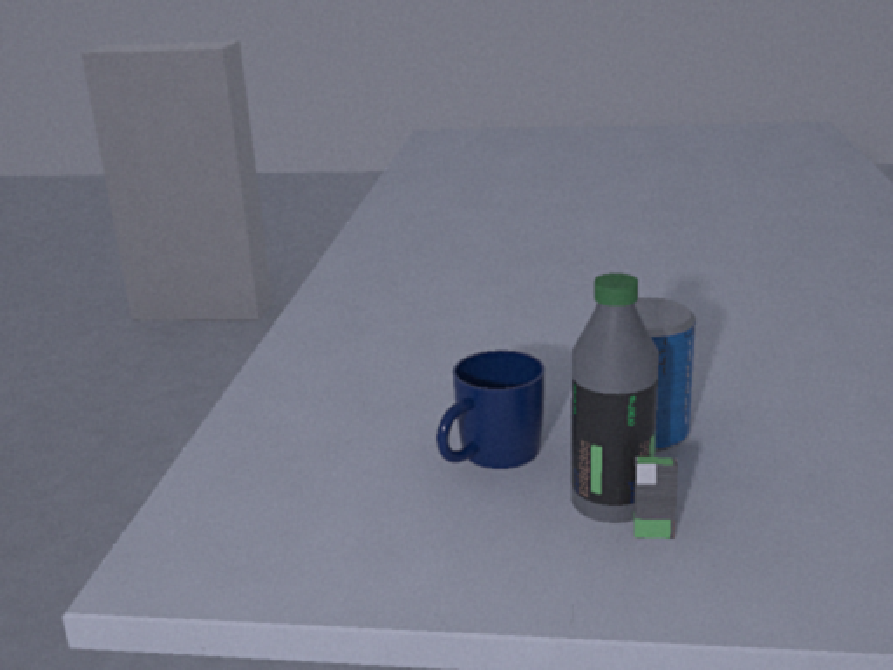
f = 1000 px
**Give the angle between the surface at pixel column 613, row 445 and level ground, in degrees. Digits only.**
90

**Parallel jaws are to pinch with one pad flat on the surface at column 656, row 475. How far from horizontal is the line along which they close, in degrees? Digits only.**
1

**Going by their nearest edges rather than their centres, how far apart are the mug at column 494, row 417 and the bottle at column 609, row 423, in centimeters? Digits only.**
4.8

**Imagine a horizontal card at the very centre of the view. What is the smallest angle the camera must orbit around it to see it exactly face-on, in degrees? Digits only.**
66

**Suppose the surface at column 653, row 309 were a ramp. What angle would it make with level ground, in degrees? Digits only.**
0

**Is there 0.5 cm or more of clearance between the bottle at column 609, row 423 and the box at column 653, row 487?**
Yes

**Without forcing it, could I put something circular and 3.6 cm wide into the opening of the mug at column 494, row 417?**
Yes

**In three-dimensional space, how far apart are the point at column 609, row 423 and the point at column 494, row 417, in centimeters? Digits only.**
11.4

